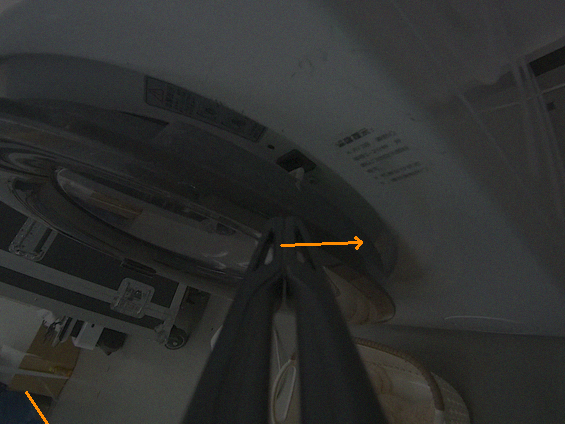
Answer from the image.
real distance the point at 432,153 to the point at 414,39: 2 in
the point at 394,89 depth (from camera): 5 in
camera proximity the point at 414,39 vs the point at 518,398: the point at 414,39
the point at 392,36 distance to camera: 4 in
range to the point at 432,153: 6 in
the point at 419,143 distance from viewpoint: 5 in
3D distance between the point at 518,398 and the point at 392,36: 21 in
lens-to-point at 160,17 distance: 4 in
